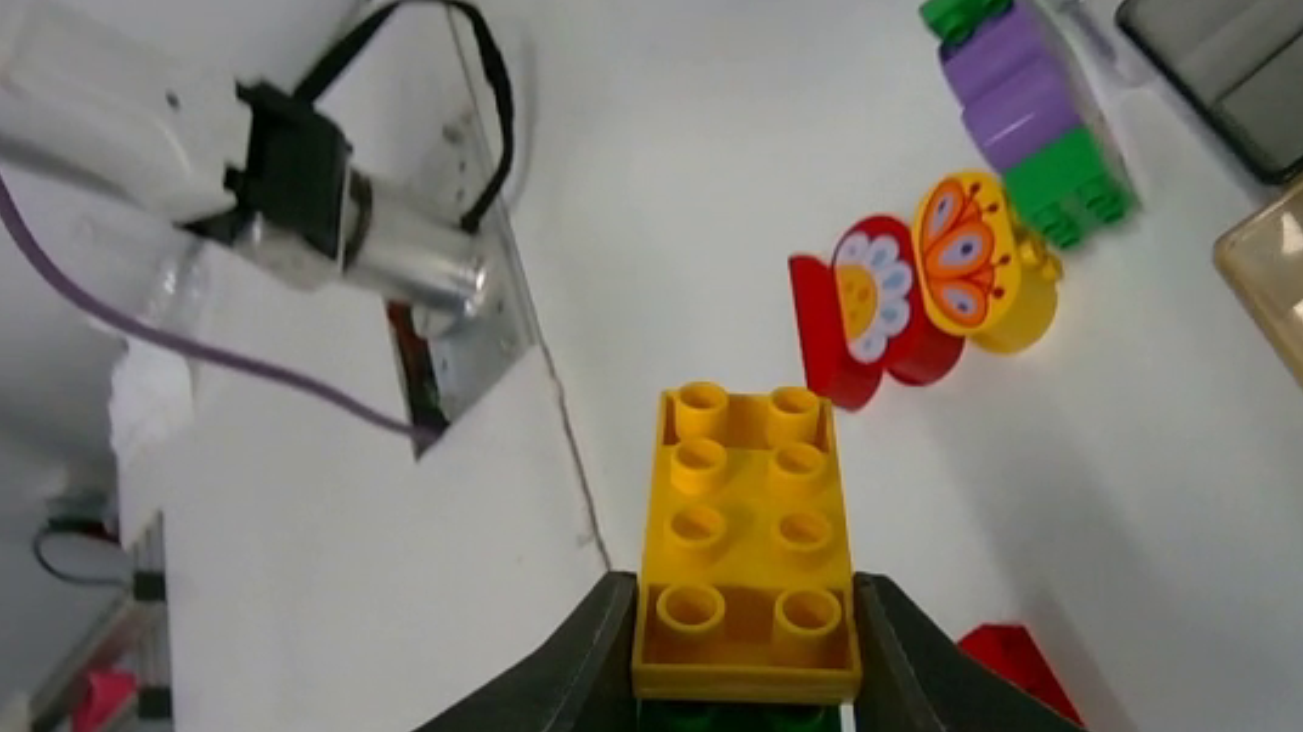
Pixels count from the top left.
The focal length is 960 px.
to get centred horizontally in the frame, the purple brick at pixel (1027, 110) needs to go left.
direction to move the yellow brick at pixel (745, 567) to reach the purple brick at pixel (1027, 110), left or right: right
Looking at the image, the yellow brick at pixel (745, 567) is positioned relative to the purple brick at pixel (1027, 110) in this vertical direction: down.
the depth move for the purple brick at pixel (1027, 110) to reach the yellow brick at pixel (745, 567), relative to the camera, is closer
